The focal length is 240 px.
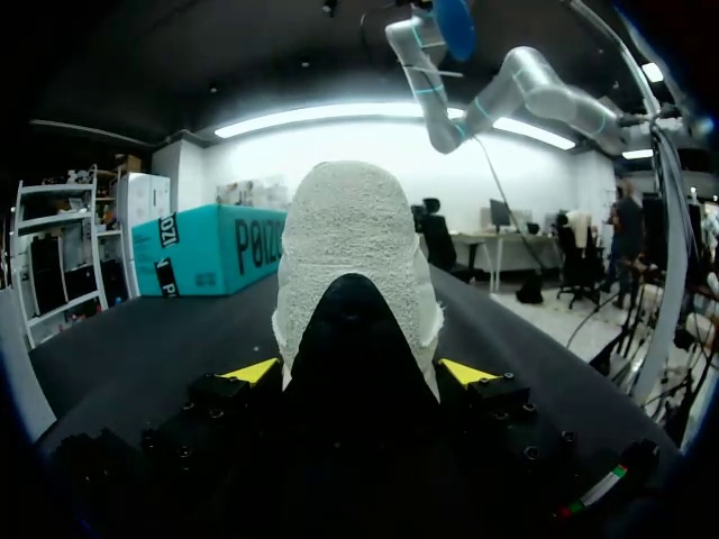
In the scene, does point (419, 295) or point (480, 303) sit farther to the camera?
point (480, 303)

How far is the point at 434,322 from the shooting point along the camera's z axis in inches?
3.46

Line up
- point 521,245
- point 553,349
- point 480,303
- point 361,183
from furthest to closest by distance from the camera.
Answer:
1. point 521,245
2. point 480,303
3. point 553,349
4. point 361,183

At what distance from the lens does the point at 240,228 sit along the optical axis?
40.4 cm

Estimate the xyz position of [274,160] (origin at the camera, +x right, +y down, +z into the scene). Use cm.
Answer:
(-127.6, -172.2, 307.5)

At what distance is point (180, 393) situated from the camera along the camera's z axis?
0.114 meters

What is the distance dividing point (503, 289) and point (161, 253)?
3.380 m

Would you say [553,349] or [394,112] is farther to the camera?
[394,112]

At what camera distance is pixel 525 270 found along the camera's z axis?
3300 millimetres

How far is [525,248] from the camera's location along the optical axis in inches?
125.46

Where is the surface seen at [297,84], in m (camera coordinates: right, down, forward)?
(-0.898, -2.712, 2.475)

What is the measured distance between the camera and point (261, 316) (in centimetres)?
26.8

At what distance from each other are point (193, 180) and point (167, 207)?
2.269ft

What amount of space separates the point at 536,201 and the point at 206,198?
5508 mm

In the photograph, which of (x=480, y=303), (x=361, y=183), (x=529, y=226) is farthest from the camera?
(x=529, y=226)

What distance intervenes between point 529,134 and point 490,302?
4266 millimetres

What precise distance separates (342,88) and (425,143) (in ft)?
4.752

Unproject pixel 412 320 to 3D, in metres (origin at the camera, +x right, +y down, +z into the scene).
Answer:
(0.017, 0.015, 0.076)

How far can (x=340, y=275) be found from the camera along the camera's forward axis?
2.83 inches

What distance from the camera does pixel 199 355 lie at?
0.169m

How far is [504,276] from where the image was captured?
3263 mm

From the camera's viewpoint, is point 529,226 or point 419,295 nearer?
point 419,295

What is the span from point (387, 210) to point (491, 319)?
207 mm
